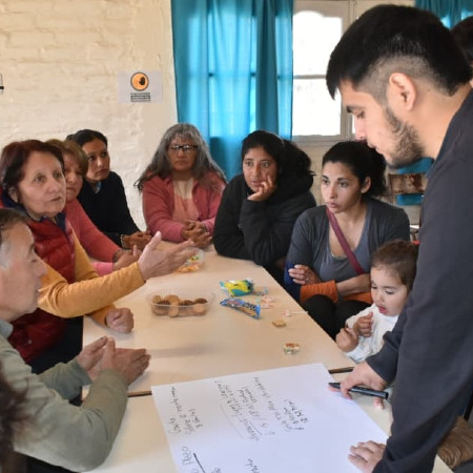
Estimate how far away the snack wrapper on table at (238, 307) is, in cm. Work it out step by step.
Edge pixels: (221, 301), (260, 316)
Physical size ≈ 15.1 cm
Size in pixels = √((260 − 221)² + (316 − 301)²) = 42 px
Focal length ≈ 540 px
Depth = focal length × physical size / size in pixels = 540 × 15.1 / 42 = 194.1 cm
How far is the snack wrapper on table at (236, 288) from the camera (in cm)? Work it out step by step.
Edge pixels: (221, 288), (254, 287)
Physical size ≈ 12.8 cm
Size in pixels = √((254 − 221)² + (288 − 287)²) = 33 px
Depth = focal length × physical size / size in pixels = 540 × 12.8 / 33 = 209.5 cm
